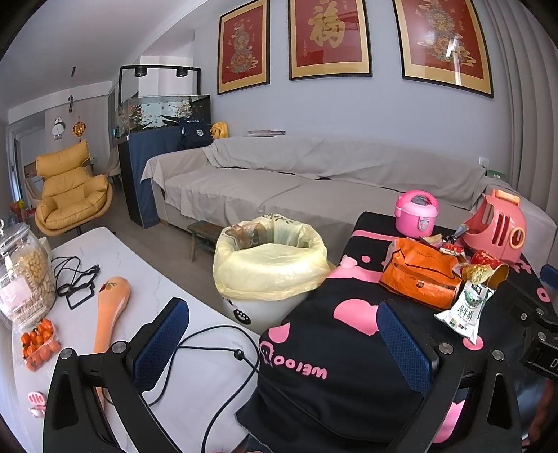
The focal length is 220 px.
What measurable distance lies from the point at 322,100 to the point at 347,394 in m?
1.787

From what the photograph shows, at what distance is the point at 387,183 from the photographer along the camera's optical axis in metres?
1.217

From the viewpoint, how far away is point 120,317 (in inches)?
15.28

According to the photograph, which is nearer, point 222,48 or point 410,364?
point 410,364

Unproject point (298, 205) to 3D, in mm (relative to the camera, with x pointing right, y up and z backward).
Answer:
(90, 96, -1002)

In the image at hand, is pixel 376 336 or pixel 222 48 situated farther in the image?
pixel 222 48

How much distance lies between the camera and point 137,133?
4.960 ft

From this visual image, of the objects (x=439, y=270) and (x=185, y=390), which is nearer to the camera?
(x=185, y=390)

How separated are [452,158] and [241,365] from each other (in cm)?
139.7

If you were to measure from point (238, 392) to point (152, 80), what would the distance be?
12.936 feet

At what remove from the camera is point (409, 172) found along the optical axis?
1.125 meters

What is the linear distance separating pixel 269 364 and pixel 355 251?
0.962ft

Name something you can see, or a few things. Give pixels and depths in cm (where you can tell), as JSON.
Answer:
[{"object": "orange spoon", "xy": [112, 308], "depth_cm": 36.4}, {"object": "grey sofa", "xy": [281, 185], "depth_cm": 128.9}, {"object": "glass jar", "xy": [18, 272]}, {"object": "white table", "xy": [195, 369], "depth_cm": 29.9}]

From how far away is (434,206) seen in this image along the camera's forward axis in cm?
46.9

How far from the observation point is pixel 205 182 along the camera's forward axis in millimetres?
1404

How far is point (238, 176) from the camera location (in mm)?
1470

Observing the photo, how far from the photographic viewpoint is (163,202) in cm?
169.9

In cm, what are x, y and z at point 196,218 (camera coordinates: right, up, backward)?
(-54.9, 5.7, -141.2)
